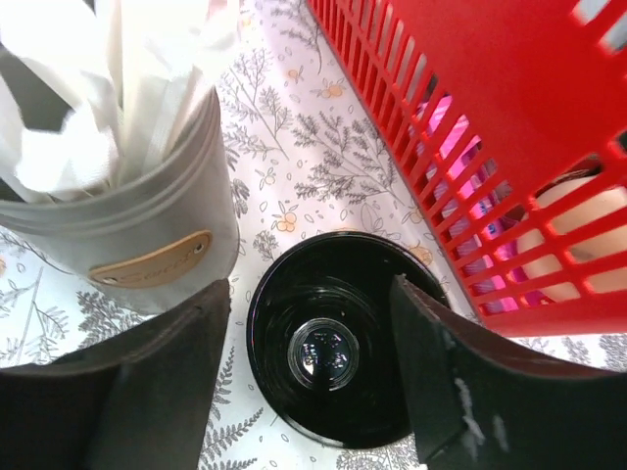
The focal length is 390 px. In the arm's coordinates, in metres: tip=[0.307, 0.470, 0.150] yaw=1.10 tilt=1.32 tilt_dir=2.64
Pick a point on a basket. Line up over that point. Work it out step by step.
Basket: at (495, 100)
Spot straight below the gripper: (293, 338)
Offset right in the picture ≈ 0.091 m
Offset up in the picture ≈ 0.098 m
Picture right, in the arm's axes = (cos(yaw), sin(yaw)) = (cos(1.10), sin(1.10)) = (0.454, 0.891)
Picture up, in the arm's axes = (-sin(yaw), cos(yaw)) = (-0.891, 0.454)
Move = offset right × picture right + offset up × picture up = 0.091 × (0.454, 0.891) + 0.098 × (-0.891, 0.454) = (-0.046, 0.126) m
New position = tip + move = (0.307, 0.470) + (-0.046, 0.126) = (0.261, 0.596) m
Length of the move = √((-0.046)² + 0.126²) = 0.134 m
Lined up before the move (within 0.02 m)? 0.134 ≥ 0.02, so no
